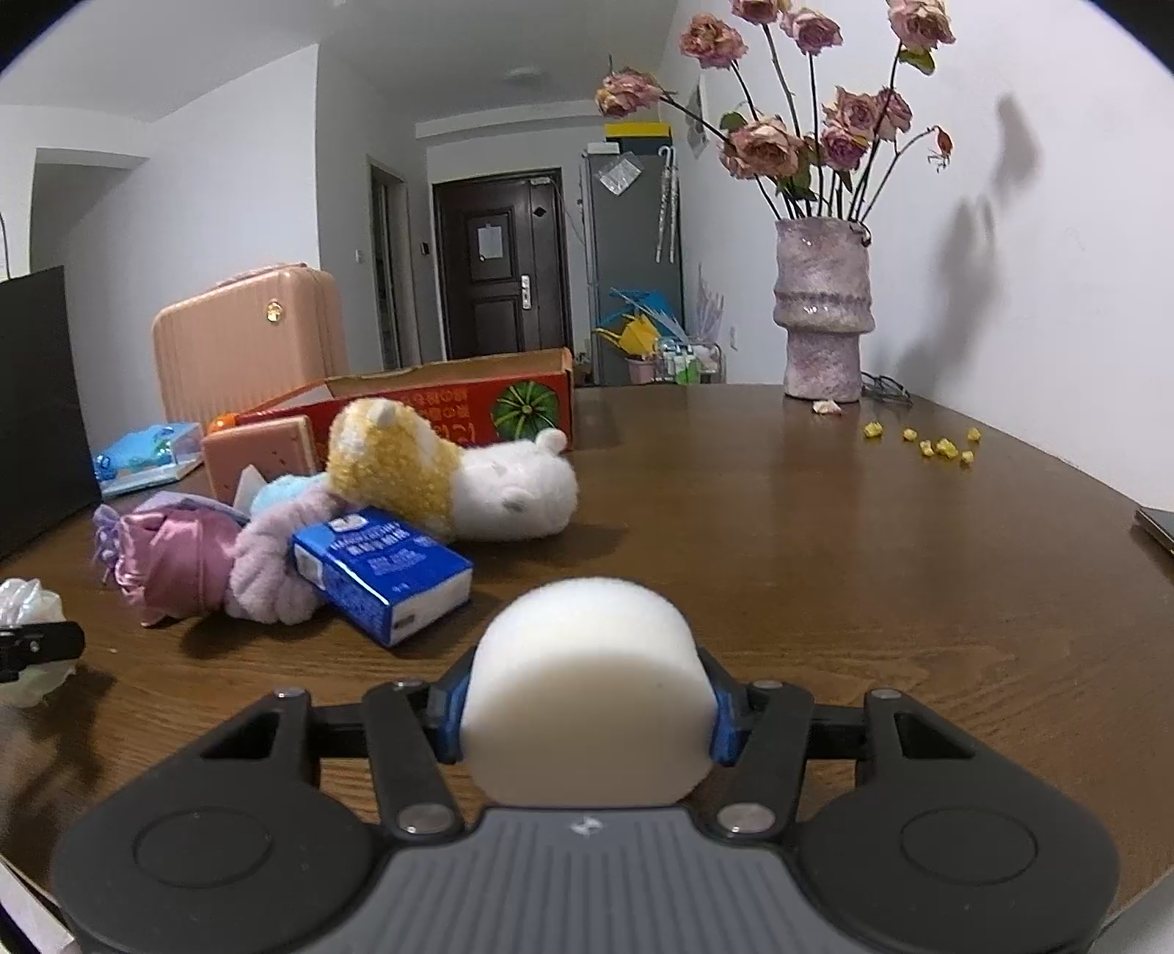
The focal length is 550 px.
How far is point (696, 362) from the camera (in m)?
2.004
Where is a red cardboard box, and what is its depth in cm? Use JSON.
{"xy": [491, 398], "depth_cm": 44.1}
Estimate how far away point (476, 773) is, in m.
0.100
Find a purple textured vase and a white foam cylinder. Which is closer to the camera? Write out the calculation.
Purple textured vase: pixel (825, 289), depth ~ 56.5 cm
White foam cylinder: pixel (588, 704), depth ~ 9.6 cm
Compare the depths: 9.6 < 56.5
Closer: white foam cylinder
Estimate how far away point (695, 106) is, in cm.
180.4
